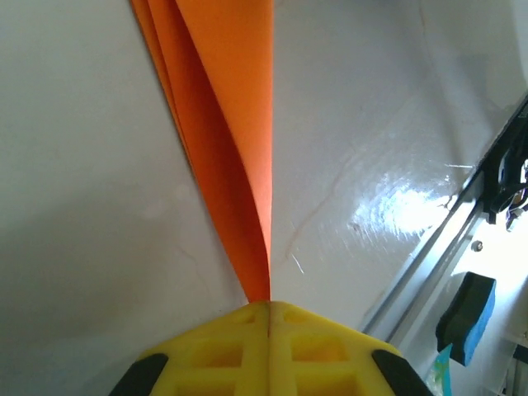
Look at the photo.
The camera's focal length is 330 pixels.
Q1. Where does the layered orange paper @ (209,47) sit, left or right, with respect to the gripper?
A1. left

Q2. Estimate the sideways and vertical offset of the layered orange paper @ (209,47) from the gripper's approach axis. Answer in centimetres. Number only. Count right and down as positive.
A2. [-1.5, -7.1]

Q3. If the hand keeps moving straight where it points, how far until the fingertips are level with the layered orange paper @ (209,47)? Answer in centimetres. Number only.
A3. 1.5

